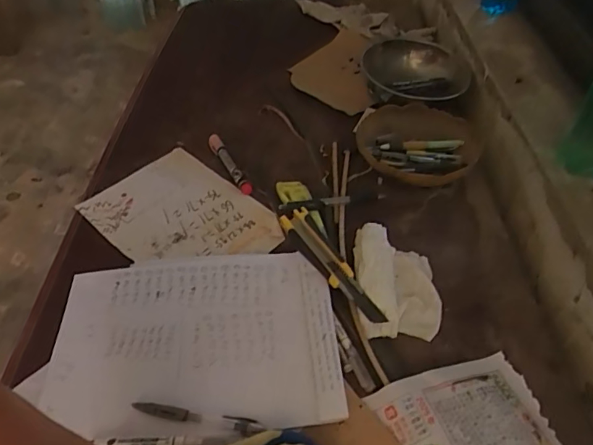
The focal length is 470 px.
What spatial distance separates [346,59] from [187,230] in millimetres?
511

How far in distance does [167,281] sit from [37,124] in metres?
1.502

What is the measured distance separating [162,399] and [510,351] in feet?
1.191

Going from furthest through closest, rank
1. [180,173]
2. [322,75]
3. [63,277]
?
[322,75]
[180,173]
[63,277]

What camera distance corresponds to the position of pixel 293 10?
3.567 feet

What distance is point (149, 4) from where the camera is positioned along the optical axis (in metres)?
2.539

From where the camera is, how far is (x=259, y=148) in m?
0.747

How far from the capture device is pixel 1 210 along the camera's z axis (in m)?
1.506

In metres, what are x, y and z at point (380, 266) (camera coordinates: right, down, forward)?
(0.097, 0.051, 0.552)

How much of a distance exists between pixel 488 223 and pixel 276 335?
1.098ft

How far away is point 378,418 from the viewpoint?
46.1 centimetres

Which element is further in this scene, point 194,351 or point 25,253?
point 25,253

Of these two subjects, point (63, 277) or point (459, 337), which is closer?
point (459, 337)

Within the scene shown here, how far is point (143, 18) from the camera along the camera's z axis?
2.591m

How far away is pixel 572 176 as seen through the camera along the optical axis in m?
0.557

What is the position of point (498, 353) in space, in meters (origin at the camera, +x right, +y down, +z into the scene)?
(0.214, 0.139, 0.502)

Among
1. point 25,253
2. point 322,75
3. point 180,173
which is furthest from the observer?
point 25,253

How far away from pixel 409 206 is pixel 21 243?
1.241 m

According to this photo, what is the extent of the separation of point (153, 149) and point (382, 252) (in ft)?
1.280

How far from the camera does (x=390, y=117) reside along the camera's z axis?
29.10 inches

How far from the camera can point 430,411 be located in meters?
0.444

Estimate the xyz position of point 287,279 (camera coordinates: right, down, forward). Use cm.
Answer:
(-1.1, 6.7, 56.6)

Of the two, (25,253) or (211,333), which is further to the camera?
(25,253)
